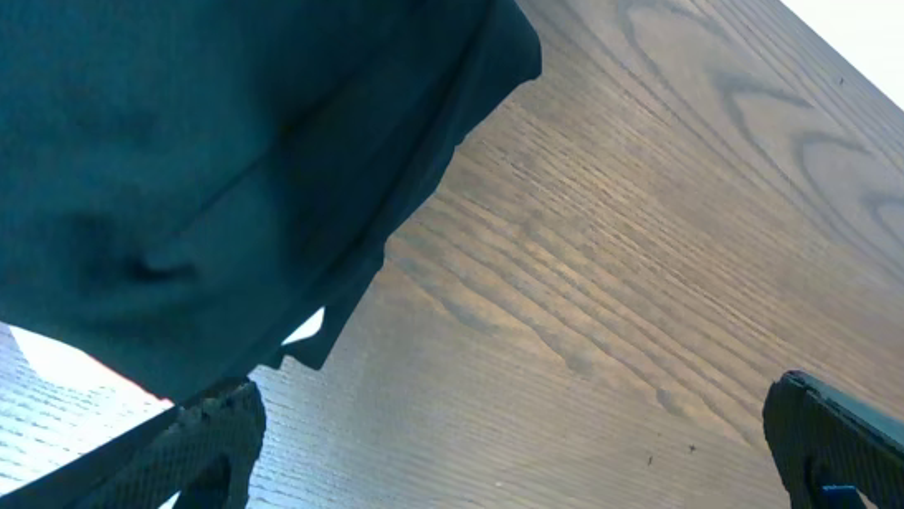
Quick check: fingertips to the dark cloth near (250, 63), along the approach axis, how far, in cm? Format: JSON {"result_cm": 12.9}
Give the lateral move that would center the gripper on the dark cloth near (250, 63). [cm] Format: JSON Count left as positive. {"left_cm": 9.7}
